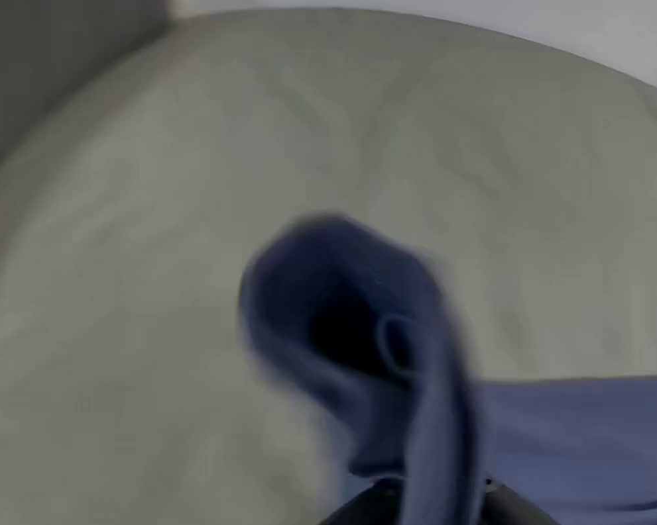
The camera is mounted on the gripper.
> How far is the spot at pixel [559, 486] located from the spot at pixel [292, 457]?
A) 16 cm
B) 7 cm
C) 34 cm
A) 16 cm
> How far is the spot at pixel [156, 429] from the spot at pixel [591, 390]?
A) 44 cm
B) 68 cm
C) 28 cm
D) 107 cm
C) 28 cm
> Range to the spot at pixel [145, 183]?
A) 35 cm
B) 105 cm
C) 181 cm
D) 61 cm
A) 35 cm
